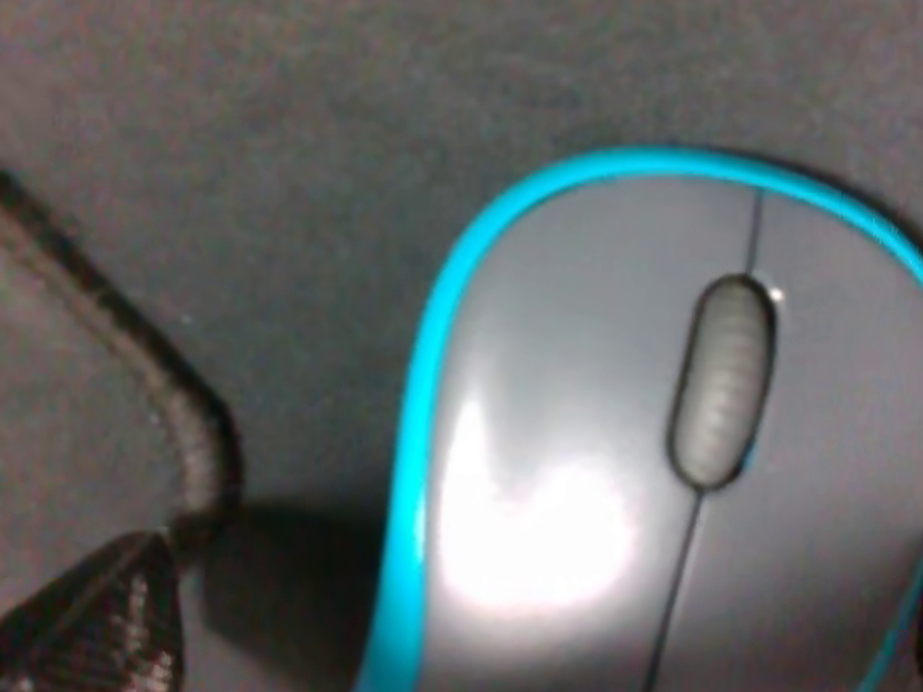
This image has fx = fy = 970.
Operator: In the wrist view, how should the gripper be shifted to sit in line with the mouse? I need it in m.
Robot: right 0.013, up 0.028
